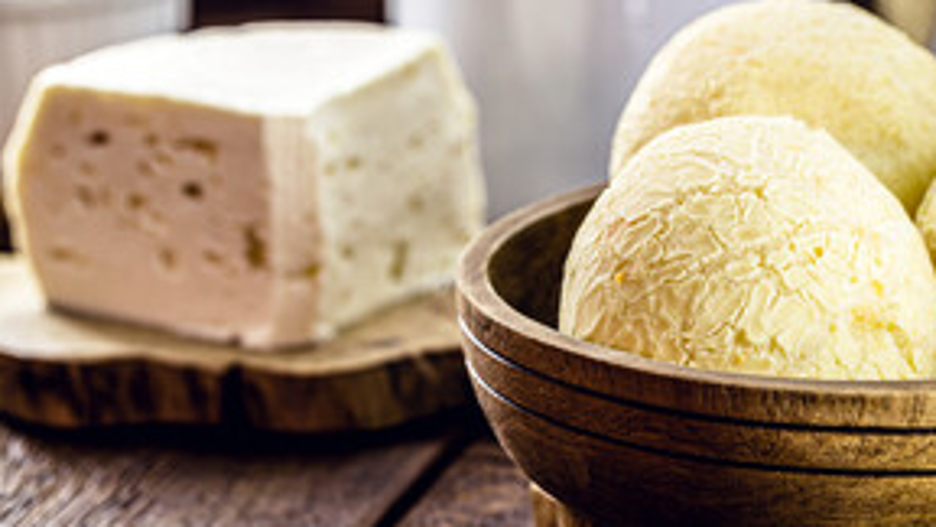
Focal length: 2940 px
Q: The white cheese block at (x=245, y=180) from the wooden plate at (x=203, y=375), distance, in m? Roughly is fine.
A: 0.04
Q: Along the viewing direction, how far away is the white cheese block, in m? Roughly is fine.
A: 0.52
